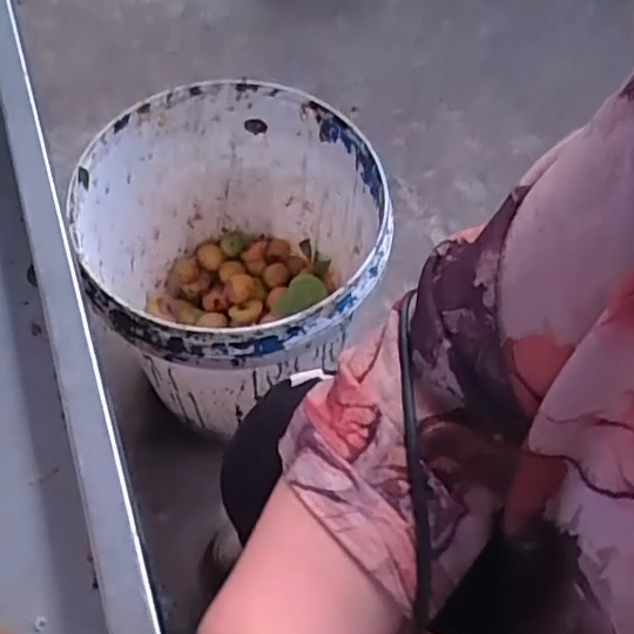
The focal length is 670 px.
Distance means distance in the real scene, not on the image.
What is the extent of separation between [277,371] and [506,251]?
403 millimetres

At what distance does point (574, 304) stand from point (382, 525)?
11.9 centimetres

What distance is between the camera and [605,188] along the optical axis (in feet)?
0.777

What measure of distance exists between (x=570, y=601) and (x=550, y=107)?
3.434 ft

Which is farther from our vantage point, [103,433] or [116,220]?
[116,220]

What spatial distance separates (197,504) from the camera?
833 mm

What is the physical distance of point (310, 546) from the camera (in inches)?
10.97

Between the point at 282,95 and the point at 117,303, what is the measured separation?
0.260m

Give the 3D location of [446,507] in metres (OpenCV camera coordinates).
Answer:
(0.056, 0.082, 0.288)

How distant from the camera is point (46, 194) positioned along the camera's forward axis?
1.671 feet

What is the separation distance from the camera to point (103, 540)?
380 millimetres

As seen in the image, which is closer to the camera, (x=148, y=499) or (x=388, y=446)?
(x=388, y=446)

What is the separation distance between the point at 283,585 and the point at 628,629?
130mm

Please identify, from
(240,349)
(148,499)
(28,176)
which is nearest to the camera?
(28,176)

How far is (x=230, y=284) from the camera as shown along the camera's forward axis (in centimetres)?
82.9

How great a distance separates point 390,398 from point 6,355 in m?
0.353

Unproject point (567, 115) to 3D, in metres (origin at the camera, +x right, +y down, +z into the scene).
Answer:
(0.439, -0.353, 1.177)

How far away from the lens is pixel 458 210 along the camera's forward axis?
102.0cm

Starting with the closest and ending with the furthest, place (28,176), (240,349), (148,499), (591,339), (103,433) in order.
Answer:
(591,339) → (103,433) → (28,176) → (240,349) → (148,499)

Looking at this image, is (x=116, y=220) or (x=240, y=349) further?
(x=116, y=220)

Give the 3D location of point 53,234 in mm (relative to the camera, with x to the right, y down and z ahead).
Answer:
(-192, -60, 489)

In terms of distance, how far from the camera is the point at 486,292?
277 millimetres

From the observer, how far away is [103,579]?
37.5cm
